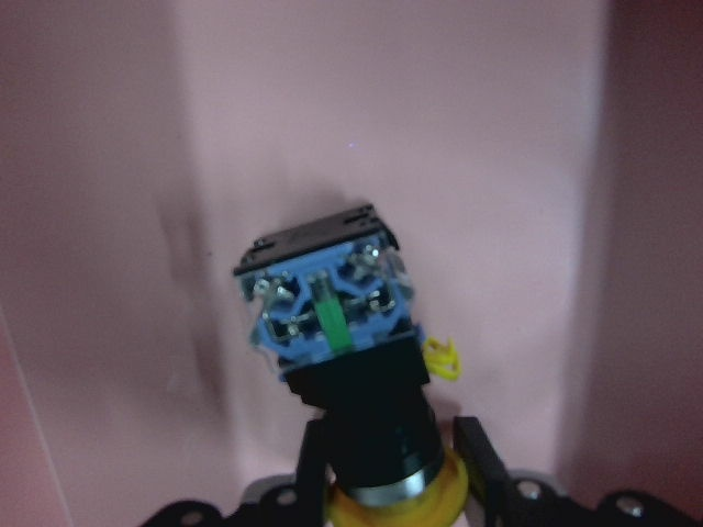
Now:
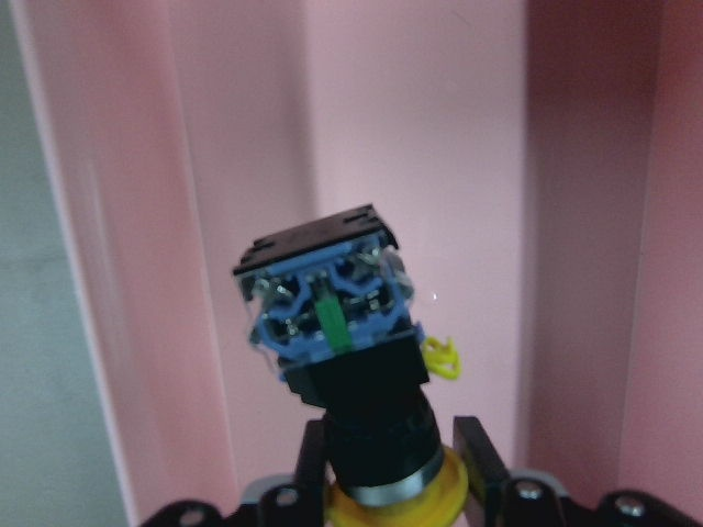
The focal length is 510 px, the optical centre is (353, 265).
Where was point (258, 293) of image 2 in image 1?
moved
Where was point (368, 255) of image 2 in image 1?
moved
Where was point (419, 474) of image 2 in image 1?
moved
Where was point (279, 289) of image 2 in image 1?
moved
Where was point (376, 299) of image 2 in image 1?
moved
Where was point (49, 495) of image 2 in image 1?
out of view
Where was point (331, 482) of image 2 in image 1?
moved
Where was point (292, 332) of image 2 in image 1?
moved
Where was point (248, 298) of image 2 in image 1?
on the gripper
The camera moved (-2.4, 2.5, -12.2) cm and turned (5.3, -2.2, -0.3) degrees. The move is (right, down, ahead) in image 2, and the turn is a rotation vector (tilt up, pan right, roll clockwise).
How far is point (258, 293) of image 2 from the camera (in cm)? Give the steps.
Same point in image 1: it moved, so can't triangulate
Depth ≈ 10.9 cm
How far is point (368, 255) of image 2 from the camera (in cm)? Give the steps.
Same point in image 1: it moved, so can't triangulate
Depth ≈ 10.7 cm
